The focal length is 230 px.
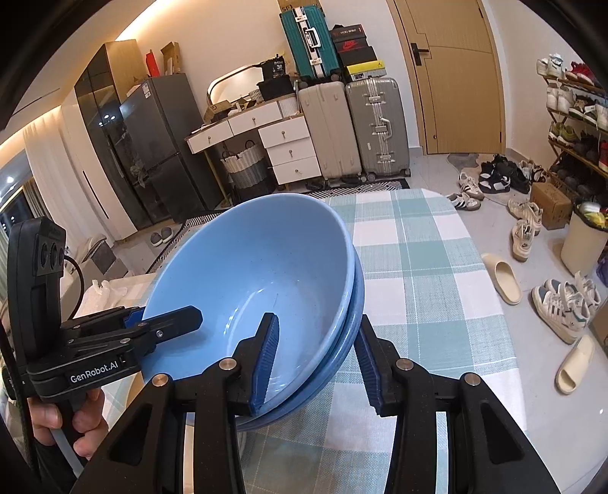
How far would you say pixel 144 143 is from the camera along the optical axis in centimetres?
164.1

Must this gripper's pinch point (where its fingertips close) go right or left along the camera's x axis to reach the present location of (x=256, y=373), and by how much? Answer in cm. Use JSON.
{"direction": "left", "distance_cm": 2.2}

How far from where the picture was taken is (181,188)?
6.474 ft

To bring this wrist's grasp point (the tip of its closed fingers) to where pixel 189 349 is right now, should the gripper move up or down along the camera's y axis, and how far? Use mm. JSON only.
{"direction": "down", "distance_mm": 38}

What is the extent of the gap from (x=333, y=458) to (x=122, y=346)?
216mm

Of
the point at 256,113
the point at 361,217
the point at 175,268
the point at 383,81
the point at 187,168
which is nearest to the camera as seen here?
the point at 175,268

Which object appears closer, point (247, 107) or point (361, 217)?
point (361, 217)

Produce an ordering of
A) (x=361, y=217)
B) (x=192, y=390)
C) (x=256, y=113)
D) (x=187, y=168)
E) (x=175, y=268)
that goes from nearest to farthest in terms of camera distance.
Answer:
(x=192, y=390) → (x=175, y=268) → (x=361, y=217) → (x=256, y=113) → (x=187, y=168)

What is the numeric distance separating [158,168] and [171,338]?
2462 millimetres

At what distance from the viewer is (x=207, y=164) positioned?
78.19 inches

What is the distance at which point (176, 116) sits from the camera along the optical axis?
1593 millimetres

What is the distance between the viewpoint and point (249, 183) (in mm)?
1923

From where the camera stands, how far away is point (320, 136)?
156.0 centimetres

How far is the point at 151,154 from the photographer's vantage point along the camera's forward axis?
1.732 metres

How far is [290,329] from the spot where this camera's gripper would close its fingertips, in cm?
5.1

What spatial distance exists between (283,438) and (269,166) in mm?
2118

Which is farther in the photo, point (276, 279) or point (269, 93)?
point (269, 93)

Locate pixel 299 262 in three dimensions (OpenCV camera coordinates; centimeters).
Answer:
(-1.3, -0.1, 19.3)

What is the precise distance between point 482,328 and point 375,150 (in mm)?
1624

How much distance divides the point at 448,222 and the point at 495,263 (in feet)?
2.049

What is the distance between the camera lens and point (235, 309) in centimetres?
20.6

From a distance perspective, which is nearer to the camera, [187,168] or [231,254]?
[231,254]

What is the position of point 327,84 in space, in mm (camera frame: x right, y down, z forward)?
(86, -1238, 1269)

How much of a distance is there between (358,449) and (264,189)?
2.079 meters

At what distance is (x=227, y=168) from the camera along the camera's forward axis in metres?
1.862

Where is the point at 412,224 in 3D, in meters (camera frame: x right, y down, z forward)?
(0.188, -0.075, 0.419)

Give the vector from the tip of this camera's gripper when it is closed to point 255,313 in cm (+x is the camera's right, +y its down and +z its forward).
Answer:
(-5.4, 0.7, 7.0)
